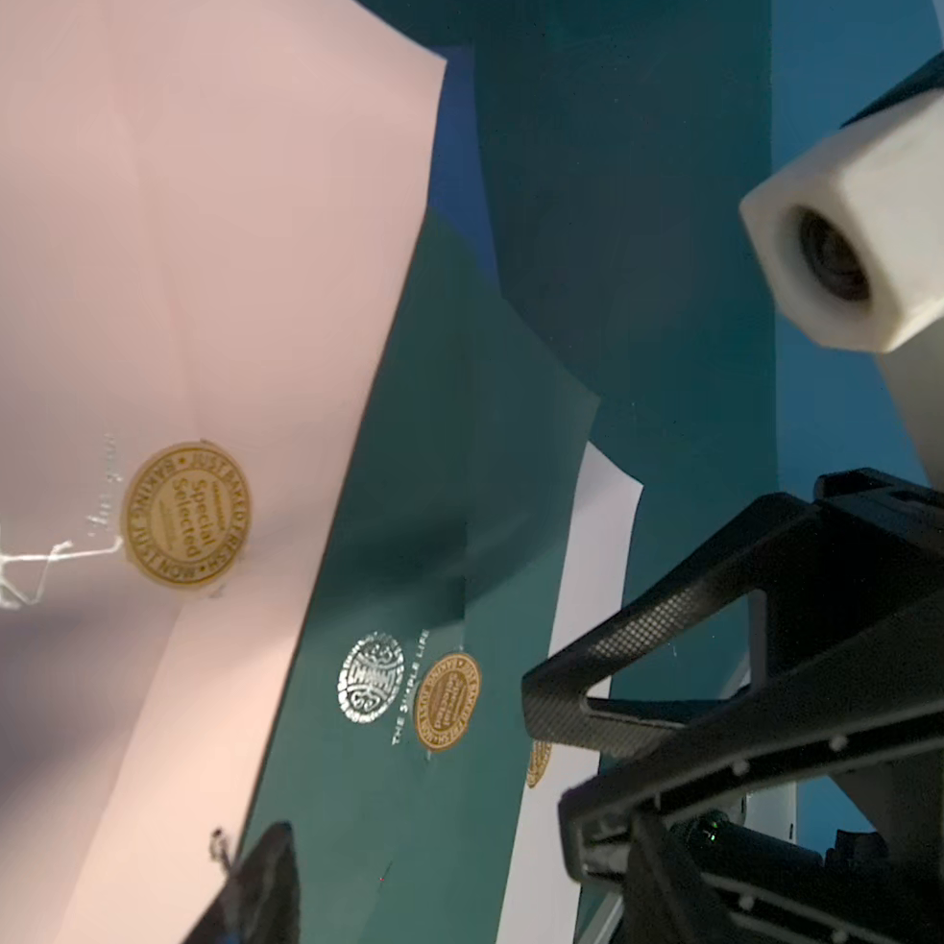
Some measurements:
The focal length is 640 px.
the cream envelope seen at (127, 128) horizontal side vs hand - Left
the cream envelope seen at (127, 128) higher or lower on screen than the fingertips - Higher
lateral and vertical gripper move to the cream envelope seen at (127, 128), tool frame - Left by 57 mm, up by 86 mm
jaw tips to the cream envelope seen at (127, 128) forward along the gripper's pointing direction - 60 mm
